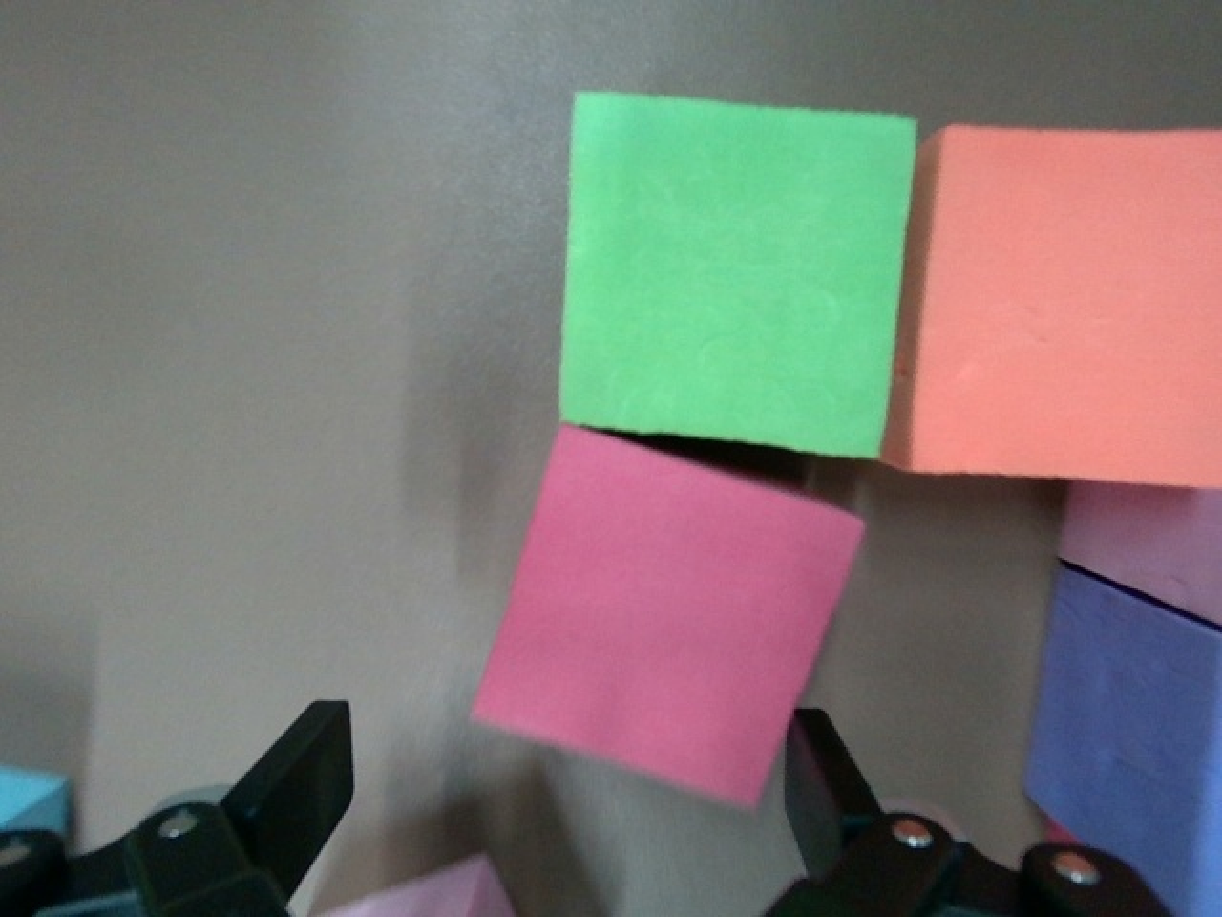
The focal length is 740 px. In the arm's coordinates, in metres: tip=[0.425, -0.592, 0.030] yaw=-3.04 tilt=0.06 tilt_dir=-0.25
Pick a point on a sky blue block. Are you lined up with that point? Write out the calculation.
Sky blue block: at (44, 793)
Going straight down, the gripper lands at: (586, 687)
Gap right in the picture ≈ -0.152 m
Gap up in the picture ≈ -0.030 m
Picture right, in the arm's axes = (cos(yaw), sin(yaw)) = (cos(-3.04), sin(-3.04)) = (-0.995, -0.101)
Picture up, in the arm's axes = (-sin(yaw), cos(yaw)) = (0.101, -0.995)
Move = gap right × picture right + gap up × picture up = -0.152 × (-0.995, -0.101) + (-0.030) × (0.101, -0.995) = (0.148, 0.045) m
New position = tip + move = (0.425, -0.592) + (0.148, 0.045) = (0.573, -0.547) m
Length of the move = √(0.148² + 0.045²) = 0.155 m
Lined up (within 0.02 m)? 0.155 ≥ 0.02, so no
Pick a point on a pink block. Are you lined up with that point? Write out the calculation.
Pink block: at (676, 587)
Going straight down, the gripper lands at: (586, 687)
Gap right in the picture ≈ 0.023 m
Gap up in the picture ≈ 0.041 m
Picture right, in the arm's axes = (cos(yaw), sin(yaw)) = (cos(-3.04), sin(-3.04)) = (-0.995, -0.101)
Picture up, in the arm's axes = (-sin(yaw), cos(yaw)) = (0.101, -0.995)
Move = gap right × picture right + gap up × picture up = 0.023 × (-0.995, -0.101) + 0.041 × (0.101, -0.995) = (-0.019, -0.043) m
New position = tip + move = (0.425, -0.592) + (-0.019, -0.043) = (0.406, -0.635) m
Length of the move = √((-0.019)² + (-0.043)²) = 0.047 m
Lined up (within 0.02 m)? 0.047 ≥ 0.02, so no
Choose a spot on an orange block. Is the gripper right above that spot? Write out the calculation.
Orange block: at (1058, 348)
Going straight down, the gripper lands at: (586, 687)
Gap right in the picture ≈ 0.091 m
Gap up in the picture ≈ 0.083 m
Picture right, in the arm's axes = (cos(yaw), sin(yaw)) = (cos(-3.04), sin(-3.04)) = (-0.995, -0.101)
Picture up, in the arm's axes = (-sin(yaw), cos(yaw)) = (0.101, -0.995)
Move = gap right × picture right + gap up × picture up = 0.091 × (-0.995, -0.101) + 0.083 × (0.101, -0.995) = (-0.082, -0.092) m
New position = tip + move = (0.425, -0.592) + (-0.082, -0.092) = (0.343, -0.684) m
Length of the move = √((-0.082)² + (-0.092)²) = 0.123 m
Lined up (within 0.02 m)? 0.123 ≥ 0.02, so no
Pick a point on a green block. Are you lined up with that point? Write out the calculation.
Green block: at (736, 230)
Going straight down, the gripper lands at: (586, 687)
Gap right in the picture ≈ 0.035 m
Gap up in the picture ≈ 0.104 m
Picture right, in the arm's axes = (cos(yaw), sin(yaw)) = (cos(-3.04), sin(-3.04)) = (-0.995, -0.101)
Picture up, in the arm's axes = (-sin(yaw), cos(yaw)) = (0.101, -0.995)
Move = gap right × picture right + gap up × picture up = 0.035 × (-0.995, -0.101) + 0.104 × (0.101, -0.995) = (-0.024, -0.107) m
New position = tip + move = (0.425, -0.592) + (-0.024, -0.107) = (0.401, -0.699) m
Length of the move = √((-0.024)² + (-0.107)²) = 0.110 m
Lined up (within 0.02 m)? 0.110 ≥ 0.02, so no
